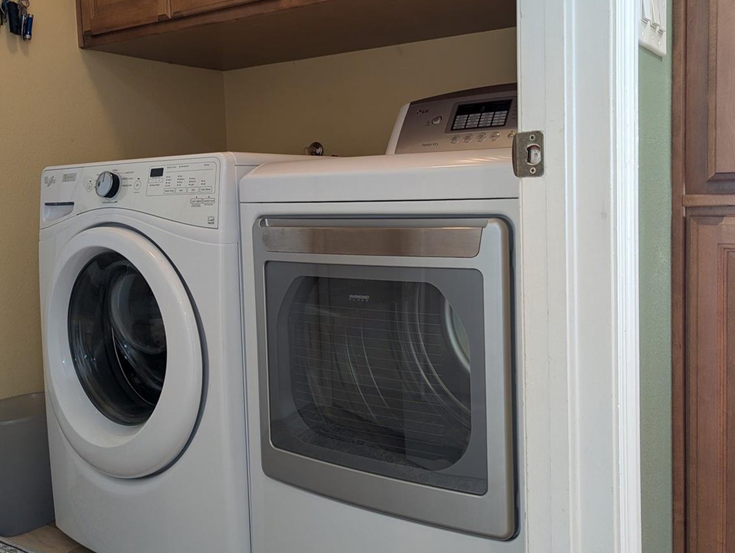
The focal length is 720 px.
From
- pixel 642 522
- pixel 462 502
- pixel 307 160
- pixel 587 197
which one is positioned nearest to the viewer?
pixel 587 197

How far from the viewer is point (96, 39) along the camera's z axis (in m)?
2.26

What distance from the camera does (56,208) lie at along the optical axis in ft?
6.02

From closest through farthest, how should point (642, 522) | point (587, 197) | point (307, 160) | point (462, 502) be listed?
point (587, 197), point (642, 522), point (462, 502), point (307, 160)

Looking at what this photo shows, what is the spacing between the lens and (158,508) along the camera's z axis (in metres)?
1.66

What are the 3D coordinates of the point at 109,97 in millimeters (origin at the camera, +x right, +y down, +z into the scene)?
(-856, -595, 2410)

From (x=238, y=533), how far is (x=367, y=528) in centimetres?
35

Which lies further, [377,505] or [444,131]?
[444,131]

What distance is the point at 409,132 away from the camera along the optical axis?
1835mm

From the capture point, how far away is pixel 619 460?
0.89 meters

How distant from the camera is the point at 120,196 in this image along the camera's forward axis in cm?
167

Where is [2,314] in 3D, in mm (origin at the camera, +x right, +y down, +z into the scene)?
(-1064, 108, 2147)

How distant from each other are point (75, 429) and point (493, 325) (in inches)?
44.5

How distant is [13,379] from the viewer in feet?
7.15

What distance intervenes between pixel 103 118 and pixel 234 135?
514 mm

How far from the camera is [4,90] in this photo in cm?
211

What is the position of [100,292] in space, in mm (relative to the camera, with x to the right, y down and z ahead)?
(-665, 38, 1824)

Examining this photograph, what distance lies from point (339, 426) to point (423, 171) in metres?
0.52

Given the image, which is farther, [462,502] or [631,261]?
[462,502]

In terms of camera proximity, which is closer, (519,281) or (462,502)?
(519,281)

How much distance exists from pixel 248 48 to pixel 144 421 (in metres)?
1.25

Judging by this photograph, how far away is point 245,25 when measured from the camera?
203cm

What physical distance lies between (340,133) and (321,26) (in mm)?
446
